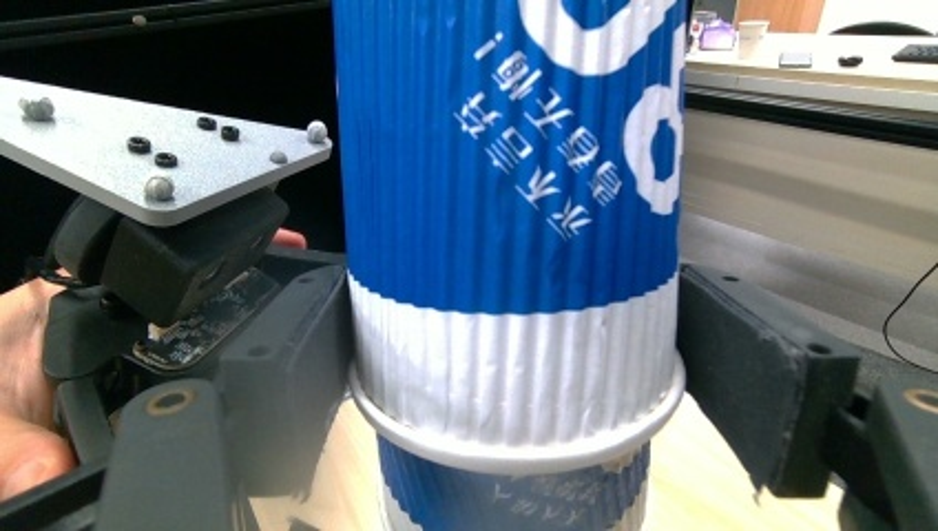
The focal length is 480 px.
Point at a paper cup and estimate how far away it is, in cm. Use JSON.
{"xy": [512, 105], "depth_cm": 6.0}
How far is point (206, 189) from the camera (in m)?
0.107
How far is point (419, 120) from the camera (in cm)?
6.4
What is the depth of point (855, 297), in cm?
154.2
